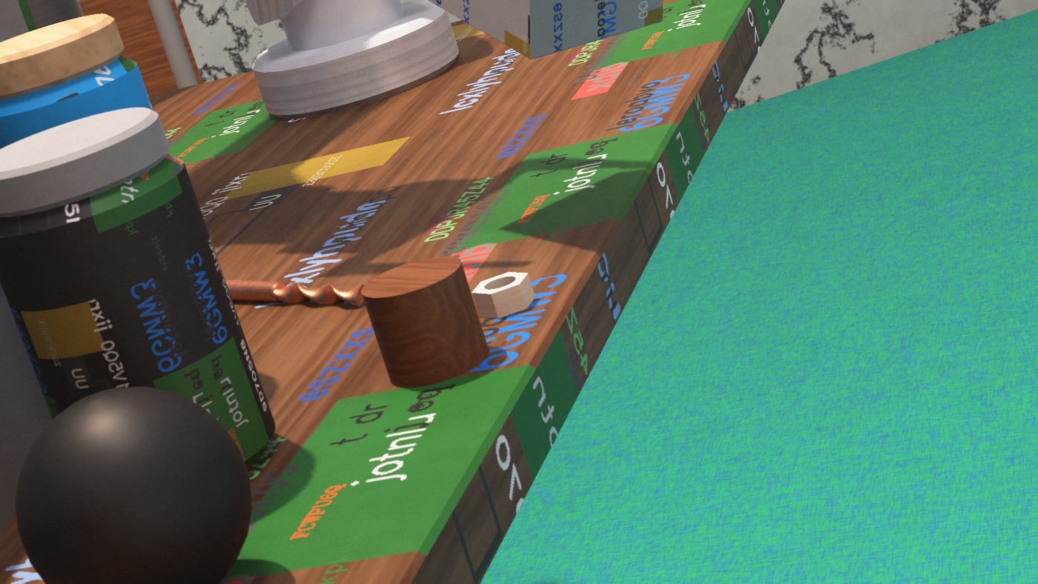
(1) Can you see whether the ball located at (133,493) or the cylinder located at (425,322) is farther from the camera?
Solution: The cylinder.
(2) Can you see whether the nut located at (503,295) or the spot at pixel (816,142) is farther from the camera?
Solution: The spot at pixel (816,142).
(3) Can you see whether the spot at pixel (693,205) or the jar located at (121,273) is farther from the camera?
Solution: The spot at pixel (693,205).
